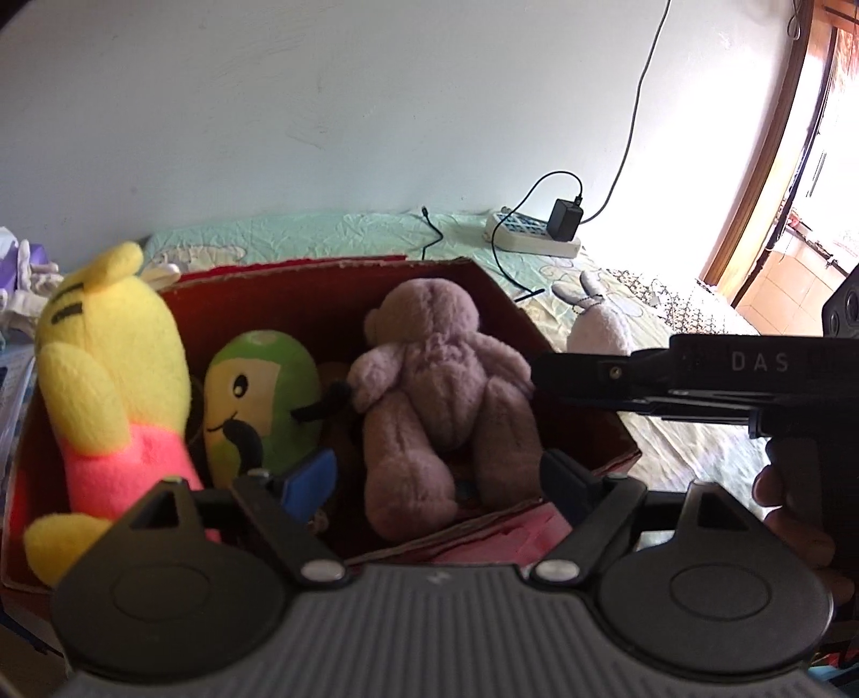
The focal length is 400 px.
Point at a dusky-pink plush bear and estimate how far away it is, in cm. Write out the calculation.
Pixel: (436, 386)
Opposite edges: (366, 416), (531, 393)
Apparent span = √((531 − 366)² + (416 − 393)²) = 167 px
True span ≈ 8.5 cm
Distance from the camera = focal length × true span / apparent span = 400 × 8.5 / 167 = 20.4 cm
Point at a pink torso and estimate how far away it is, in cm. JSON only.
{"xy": [159, 454], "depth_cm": 13.0}
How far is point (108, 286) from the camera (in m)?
0.121
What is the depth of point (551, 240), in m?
0.638
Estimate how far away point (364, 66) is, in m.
0.473
